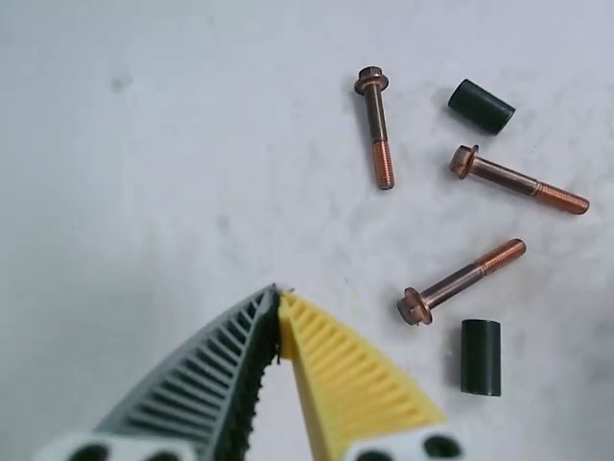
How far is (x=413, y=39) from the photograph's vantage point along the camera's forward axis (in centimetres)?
26.0

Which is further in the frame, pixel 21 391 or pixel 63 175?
pixel 63 175

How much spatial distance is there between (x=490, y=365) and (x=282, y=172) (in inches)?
5.48

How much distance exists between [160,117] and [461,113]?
0.559 ft

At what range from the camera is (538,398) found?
0.202 m

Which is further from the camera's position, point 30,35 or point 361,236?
point 30,35

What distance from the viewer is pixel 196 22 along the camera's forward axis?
0.883ft

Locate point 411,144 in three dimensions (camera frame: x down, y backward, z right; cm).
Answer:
(-4.5, -24.1, 6.2)

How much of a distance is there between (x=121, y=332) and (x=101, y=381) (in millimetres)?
24

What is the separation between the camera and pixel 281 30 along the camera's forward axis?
0.872 ft

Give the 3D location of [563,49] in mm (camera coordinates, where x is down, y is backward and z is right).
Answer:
(-102, -252, 153)

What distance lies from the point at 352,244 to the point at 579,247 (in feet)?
0.374

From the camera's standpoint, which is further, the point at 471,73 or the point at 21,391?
the point at 471,73

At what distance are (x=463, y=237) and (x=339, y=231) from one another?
6.4cm

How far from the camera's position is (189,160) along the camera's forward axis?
244 mm

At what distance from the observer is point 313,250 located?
22.7 cm

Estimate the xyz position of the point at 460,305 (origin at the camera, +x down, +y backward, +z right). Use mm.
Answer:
(40, -215, 79)

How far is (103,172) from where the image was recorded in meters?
0.244

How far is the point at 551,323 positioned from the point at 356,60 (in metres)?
0.176

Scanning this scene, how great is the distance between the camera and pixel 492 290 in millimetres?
217

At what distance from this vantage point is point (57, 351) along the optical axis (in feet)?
0.716
